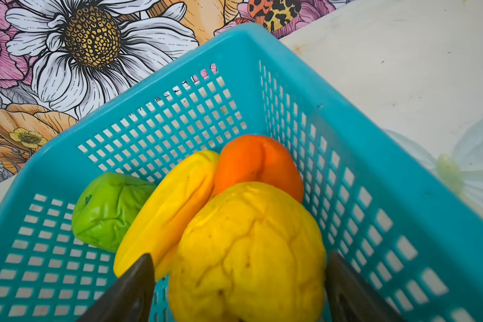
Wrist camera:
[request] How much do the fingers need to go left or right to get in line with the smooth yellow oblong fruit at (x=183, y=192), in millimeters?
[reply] 47 mm to the left
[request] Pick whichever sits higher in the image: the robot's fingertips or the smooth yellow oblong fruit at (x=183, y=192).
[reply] the smooth yellow oblong fruit at (x=183, y=192)
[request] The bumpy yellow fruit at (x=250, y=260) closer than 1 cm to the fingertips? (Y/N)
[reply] N
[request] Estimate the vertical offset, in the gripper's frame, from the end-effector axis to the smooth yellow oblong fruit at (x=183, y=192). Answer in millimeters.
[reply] 33 mm down
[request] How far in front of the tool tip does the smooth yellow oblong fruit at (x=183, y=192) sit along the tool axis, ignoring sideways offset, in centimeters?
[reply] 9 cm
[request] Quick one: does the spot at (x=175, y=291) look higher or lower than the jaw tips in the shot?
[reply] lower
